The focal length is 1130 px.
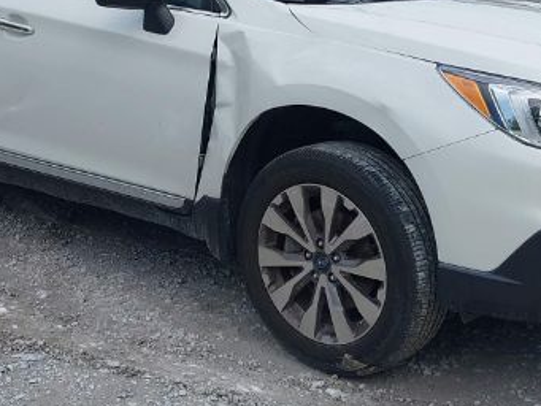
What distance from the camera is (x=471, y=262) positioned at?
3598 millimetres

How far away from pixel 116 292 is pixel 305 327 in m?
1.06

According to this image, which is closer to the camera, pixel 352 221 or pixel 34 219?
pixel 352 221

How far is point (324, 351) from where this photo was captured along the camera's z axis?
396 cm

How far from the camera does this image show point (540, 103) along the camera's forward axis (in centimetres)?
356

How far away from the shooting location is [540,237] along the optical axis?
348 cm

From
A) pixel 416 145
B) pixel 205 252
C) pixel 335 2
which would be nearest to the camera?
pixel 416 145

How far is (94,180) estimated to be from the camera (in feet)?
15.1

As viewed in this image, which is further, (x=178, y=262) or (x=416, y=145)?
(x=178, y=262)

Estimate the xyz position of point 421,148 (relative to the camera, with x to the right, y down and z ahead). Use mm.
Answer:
(478, -176, 3638)

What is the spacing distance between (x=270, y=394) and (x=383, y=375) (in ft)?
1.35

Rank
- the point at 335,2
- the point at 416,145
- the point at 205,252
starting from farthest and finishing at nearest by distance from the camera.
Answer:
the point at 205,252, the point at 335,2, the point at 416,145

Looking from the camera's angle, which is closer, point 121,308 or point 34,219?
point 121,308

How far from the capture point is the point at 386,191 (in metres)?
3.66

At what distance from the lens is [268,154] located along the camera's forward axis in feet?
13.9

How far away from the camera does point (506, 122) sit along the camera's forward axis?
355cm

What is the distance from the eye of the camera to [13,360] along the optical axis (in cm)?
411

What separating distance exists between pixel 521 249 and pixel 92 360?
1585mm

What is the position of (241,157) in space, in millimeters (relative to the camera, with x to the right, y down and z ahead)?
(-105, -166, 4143)

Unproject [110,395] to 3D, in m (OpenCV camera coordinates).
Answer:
(-0.54, 0.65, 3.86)

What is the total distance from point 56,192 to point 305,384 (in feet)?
4.91

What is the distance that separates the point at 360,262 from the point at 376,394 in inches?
18.2

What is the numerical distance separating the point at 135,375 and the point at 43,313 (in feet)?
2.25
